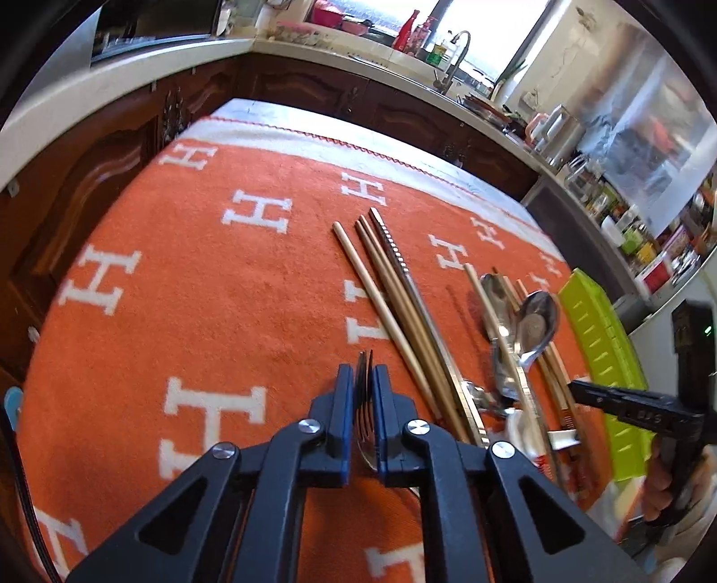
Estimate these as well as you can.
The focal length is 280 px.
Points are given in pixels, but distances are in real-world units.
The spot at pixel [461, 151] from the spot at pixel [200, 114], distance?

Around 0.786m, point to point.

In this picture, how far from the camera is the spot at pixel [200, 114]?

Its depth is about 0.394m.

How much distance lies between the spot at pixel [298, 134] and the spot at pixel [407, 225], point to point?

Close to 0.185m.

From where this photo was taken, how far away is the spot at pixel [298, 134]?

0.286m from the camera.

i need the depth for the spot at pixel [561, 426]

It's roughly 0.169m from the lens.

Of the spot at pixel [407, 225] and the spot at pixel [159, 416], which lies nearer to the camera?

The spot at pixel [159, 416] is closer to the camera.

